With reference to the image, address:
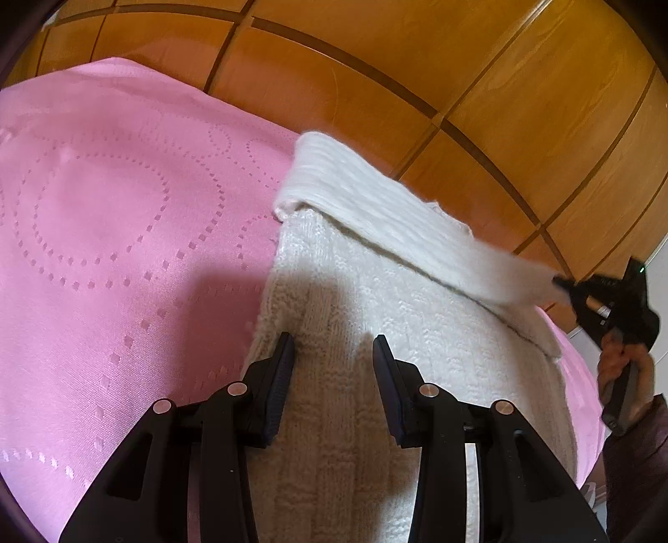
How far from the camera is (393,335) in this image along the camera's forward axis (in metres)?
0.153

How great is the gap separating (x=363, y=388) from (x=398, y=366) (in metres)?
0.032

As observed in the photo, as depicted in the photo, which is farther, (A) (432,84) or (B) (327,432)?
(A) (432,84)

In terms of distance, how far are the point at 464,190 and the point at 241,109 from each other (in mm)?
440

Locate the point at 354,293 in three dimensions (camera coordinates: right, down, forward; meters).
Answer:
(0.014, 0.012, 0.160)

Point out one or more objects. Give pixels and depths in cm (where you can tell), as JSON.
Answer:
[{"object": "pink bedspread", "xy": [125, 217]}, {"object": "white knit sweater", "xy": [334, 390], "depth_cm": 11.5}]

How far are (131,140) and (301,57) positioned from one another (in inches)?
11.86

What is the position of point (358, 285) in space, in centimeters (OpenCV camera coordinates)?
(1.7, 0.7, 16.7)

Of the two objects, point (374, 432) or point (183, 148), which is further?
point (183, 148)

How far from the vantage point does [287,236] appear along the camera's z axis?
0.162 meters

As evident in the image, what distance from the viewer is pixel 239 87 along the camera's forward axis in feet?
1.042

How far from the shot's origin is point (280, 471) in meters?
0.080

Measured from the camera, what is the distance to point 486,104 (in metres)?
0.314

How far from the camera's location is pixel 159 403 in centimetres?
6.5

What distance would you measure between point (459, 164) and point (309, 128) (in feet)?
0.915

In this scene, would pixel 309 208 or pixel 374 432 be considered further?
pixel 309 208

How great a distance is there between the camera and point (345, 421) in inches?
4.15

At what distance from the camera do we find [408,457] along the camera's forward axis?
3.93 inches
